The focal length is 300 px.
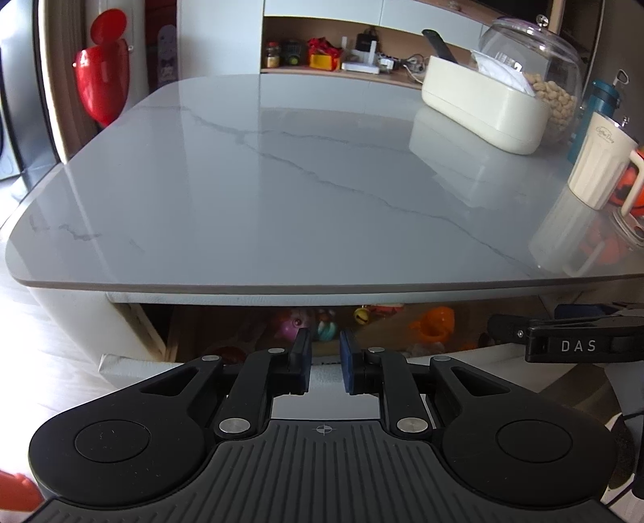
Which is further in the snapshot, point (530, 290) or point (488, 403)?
point (530, 290)

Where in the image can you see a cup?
[602,165]

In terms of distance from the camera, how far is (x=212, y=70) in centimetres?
130.5

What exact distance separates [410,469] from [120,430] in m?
0.062

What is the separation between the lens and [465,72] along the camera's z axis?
379mm

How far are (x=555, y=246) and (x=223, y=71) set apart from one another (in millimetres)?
1674

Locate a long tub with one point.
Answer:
(483, 109)

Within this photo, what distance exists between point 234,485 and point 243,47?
171.3 centimetres

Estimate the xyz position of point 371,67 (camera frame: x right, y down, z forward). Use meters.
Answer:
(0.262, -1.122, 1.457)

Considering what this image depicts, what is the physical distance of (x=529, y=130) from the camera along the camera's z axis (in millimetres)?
356

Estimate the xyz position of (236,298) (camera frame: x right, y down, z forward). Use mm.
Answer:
(-50, 20, 164)

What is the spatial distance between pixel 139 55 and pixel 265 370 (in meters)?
1.744

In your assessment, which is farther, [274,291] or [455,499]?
[274,291]

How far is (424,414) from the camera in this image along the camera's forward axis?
0.063 m

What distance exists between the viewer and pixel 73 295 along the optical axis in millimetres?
153

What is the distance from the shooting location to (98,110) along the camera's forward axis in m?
0.941

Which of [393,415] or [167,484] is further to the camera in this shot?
[393,415]

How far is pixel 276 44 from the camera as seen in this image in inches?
51.49

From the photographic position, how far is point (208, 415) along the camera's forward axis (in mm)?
70
